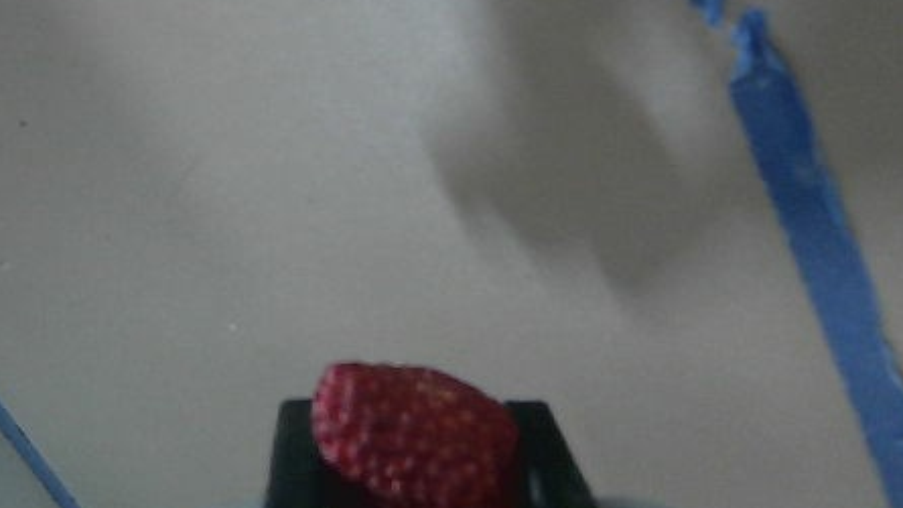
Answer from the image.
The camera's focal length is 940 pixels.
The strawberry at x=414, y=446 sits 34 mm from the gripper's fingertips.
